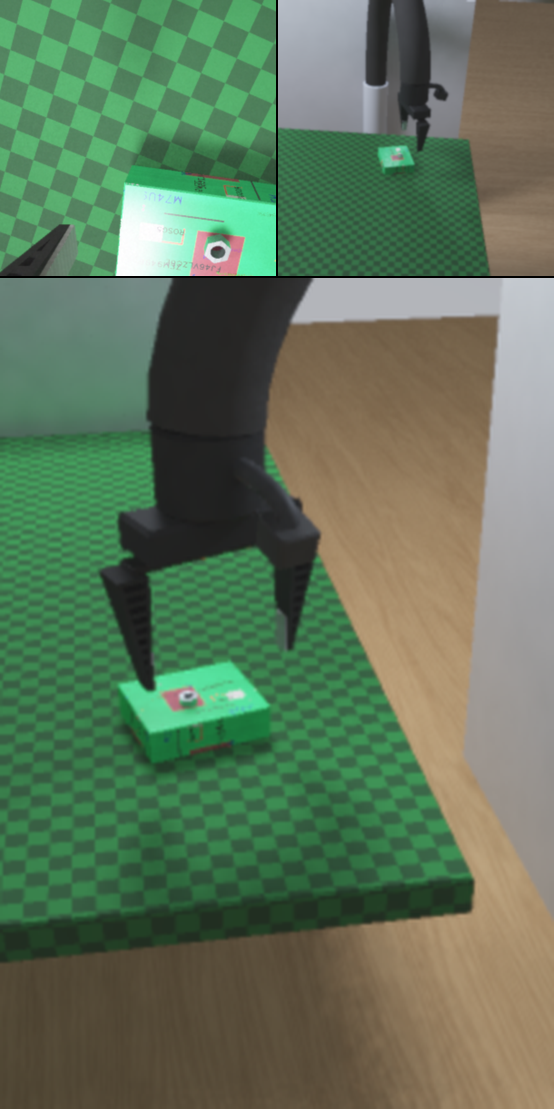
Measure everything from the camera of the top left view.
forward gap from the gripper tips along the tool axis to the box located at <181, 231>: 0.044m
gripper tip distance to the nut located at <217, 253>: 0.057m
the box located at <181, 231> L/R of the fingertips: Left
